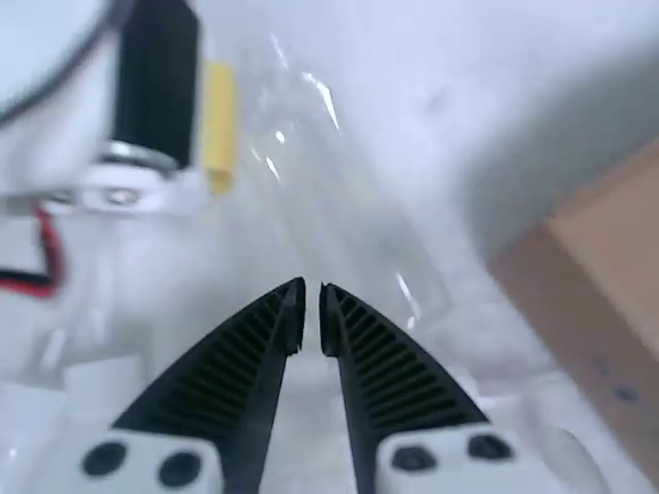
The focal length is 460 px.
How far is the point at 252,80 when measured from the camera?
199 millimetres

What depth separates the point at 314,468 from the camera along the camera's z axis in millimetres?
154

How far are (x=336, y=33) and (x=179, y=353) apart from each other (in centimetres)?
14.7

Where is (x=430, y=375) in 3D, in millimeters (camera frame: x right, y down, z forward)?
(19, 27, 98)

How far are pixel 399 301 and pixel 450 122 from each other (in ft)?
0.248

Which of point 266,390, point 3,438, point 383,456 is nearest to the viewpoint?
point 383,456

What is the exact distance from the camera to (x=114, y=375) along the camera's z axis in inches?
6.58

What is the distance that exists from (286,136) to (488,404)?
126mm

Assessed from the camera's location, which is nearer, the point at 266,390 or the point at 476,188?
the point at 266,390

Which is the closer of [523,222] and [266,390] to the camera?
[266,390]

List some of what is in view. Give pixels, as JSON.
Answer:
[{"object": "clear bottle", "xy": [339, 206]}]

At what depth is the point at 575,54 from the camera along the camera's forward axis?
0.191 meters

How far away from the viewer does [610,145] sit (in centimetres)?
17.9

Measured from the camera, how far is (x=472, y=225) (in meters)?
0.173

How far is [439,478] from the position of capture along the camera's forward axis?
0.234ft

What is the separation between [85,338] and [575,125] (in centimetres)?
20.3

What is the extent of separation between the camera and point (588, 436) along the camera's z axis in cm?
15.1

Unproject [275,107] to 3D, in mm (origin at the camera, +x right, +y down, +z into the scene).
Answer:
(-27, -58, 194)
